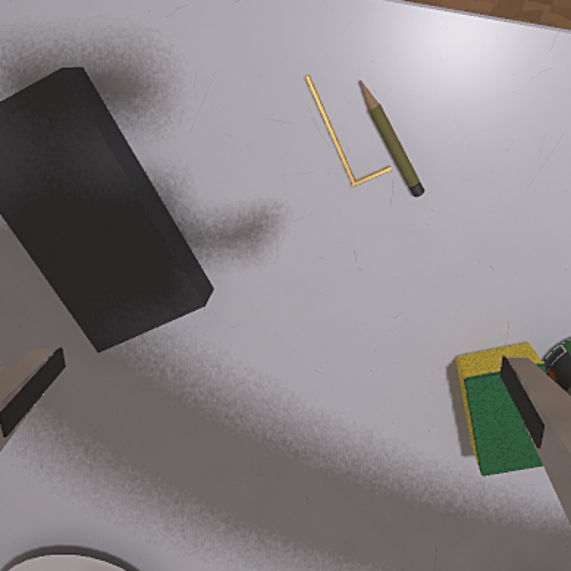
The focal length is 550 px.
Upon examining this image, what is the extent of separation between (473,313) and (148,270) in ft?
0.781

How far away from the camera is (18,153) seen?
1.179 ft

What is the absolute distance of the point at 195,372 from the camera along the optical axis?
451 millimetres

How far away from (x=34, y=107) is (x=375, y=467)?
37.3 cm

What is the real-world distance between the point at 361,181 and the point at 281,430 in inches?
8.69

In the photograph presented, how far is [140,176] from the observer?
37.8 centimetres

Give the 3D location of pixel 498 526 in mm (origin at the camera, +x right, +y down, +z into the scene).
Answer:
(190, 215, 489)

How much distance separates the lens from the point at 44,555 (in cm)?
54.6

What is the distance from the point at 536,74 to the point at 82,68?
29.3cm

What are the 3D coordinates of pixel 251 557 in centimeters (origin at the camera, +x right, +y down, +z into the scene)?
(-3.1, 25.2, 52.6)

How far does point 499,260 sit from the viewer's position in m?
0.392

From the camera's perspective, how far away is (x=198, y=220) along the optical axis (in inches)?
15.76

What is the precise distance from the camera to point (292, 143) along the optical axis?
372 mm

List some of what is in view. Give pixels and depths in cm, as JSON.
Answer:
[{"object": "sponge", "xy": [495, 411], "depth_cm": 39.9}, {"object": "pen", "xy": [392, 143], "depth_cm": 35.7}, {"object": "box", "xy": [82, 207], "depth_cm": 37.0}, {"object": "hex key", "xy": [336, 143], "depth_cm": 36.6}]

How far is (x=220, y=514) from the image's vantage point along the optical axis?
20.03 inches
